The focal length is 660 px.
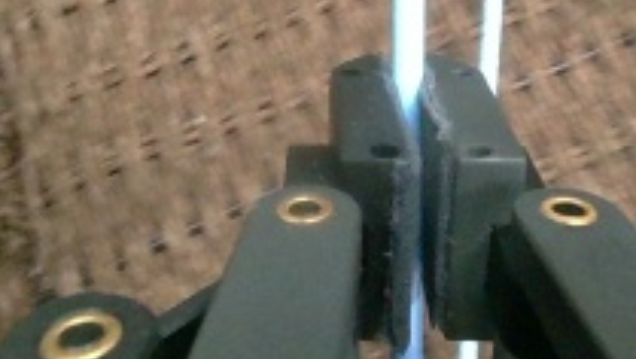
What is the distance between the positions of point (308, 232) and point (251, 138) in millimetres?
114

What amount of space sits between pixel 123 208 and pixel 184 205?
0.02 m

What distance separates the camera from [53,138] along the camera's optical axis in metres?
0.19

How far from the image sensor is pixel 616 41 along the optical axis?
7.74 inches

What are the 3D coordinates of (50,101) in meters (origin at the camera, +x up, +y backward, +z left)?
(0.022, -0.189, 0.075)

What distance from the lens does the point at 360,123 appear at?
9.6 cm

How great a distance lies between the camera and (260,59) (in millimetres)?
194

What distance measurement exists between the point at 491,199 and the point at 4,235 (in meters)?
0.14

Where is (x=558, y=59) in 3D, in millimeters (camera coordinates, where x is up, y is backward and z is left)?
(36, -195, -73)

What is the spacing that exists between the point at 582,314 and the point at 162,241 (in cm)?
13.4

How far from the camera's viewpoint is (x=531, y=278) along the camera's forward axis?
0.244ft

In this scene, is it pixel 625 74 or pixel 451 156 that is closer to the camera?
pixel 451 156

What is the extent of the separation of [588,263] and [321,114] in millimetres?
126

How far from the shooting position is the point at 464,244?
8.7 cm

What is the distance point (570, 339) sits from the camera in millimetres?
65

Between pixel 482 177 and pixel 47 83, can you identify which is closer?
pixel 482 177

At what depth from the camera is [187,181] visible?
0.18 metres

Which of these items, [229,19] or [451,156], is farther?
[229,19]

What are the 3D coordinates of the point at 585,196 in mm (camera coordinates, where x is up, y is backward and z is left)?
(-2, -81, -34)

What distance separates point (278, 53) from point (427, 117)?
0.10 meters

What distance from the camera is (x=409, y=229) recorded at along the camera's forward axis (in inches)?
3.53
